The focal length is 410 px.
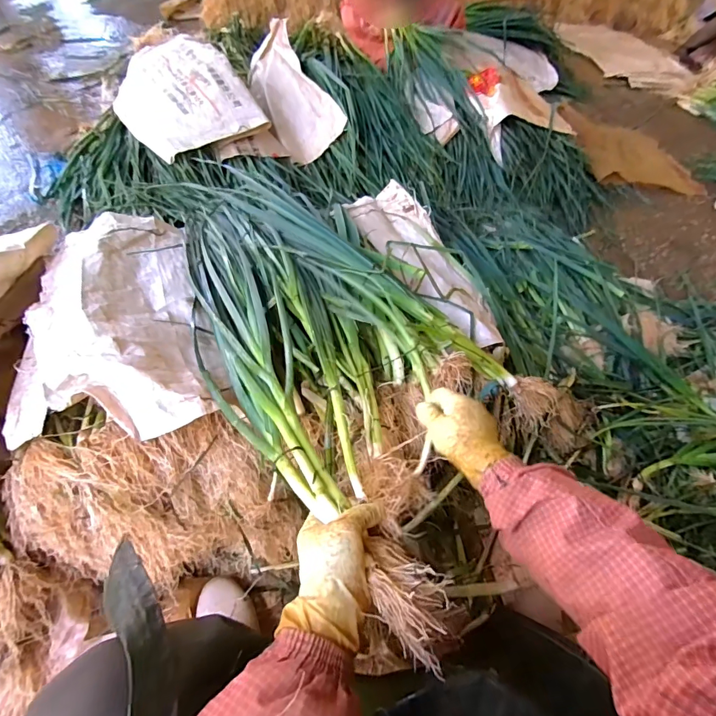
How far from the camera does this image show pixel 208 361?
23.75 inches

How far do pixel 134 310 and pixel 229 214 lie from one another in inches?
15.03

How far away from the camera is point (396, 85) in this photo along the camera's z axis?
1.473m

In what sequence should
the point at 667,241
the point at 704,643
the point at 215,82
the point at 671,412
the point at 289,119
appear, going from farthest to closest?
the point at 667,241, the point at 289,119, the point at 215,82, the point at 671,412, the point at 704,643

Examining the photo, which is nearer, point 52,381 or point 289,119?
point 52,381

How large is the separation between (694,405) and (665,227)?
86.4 centimetres

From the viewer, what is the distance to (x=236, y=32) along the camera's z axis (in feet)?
5.964

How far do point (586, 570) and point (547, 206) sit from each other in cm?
133.9

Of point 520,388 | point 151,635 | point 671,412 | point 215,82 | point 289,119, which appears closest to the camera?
point 151,635

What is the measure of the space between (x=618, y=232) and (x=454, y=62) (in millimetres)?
842

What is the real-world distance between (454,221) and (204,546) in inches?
38.81

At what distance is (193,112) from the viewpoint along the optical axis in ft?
3.519

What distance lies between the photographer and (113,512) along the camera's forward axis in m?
0.536

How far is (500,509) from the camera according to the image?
37.2cm

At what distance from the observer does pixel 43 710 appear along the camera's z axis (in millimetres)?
264

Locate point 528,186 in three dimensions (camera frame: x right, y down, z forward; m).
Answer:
(0.568, -0.572, 1.376)

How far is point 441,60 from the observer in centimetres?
150.1

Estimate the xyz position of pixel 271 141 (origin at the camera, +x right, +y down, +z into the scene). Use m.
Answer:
(-0.252, -0.631, 1.201)

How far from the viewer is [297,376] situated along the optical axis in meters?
0.616

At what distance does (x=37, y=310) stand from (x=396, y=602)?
25.92 inches

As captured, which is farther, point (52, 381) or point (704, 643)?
point (52, 381)

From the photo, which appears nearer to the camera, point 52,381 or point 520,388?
point 52,381

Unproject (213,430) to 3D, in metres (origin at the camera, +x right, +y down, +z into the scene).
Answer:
(-0.199, 0.099, 0.564)
